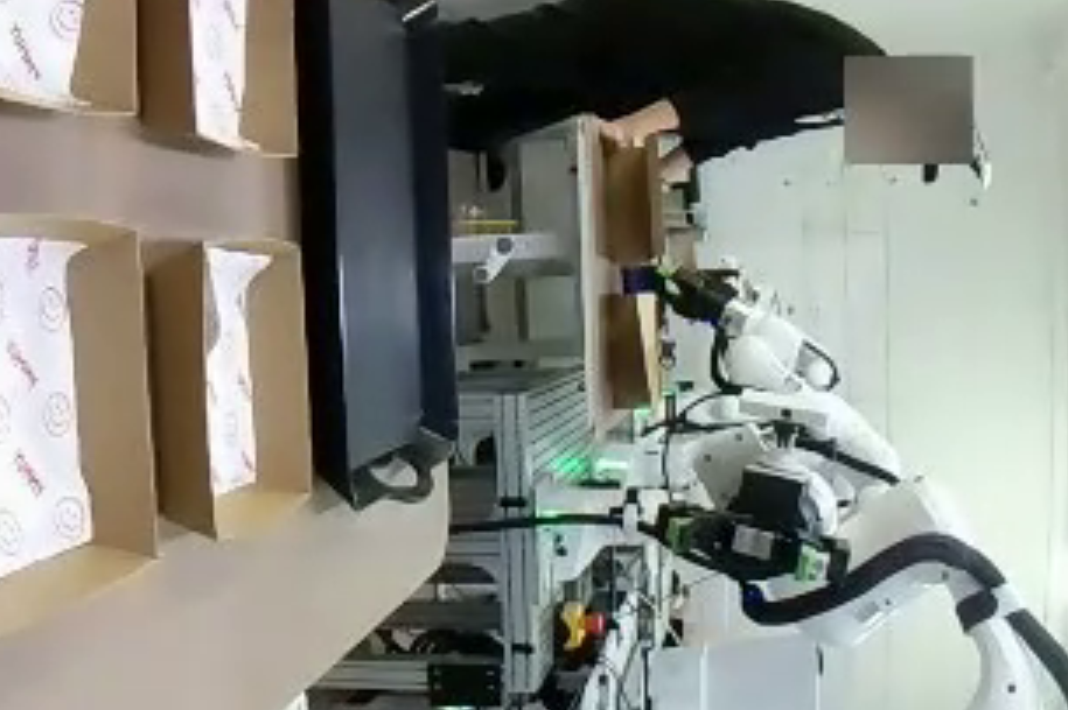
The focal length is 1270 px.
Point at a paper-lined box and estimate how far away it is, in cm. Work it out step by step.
Location: (19, 306)
Opposite edges: (17, 218), (41, 616)
Span in pixels = √((41 − 17)² + (616 − 218)²) = 399 px
True span ≈ 15.3 cm
Distance from the camera = focal length × true span ÷ span in pixels = 1270 × 15.3 ÷ 399 = 48.7 cm
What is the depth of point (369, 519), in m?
0.940
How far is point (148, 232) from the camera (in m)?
0.605
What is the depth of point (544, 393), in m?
2.783
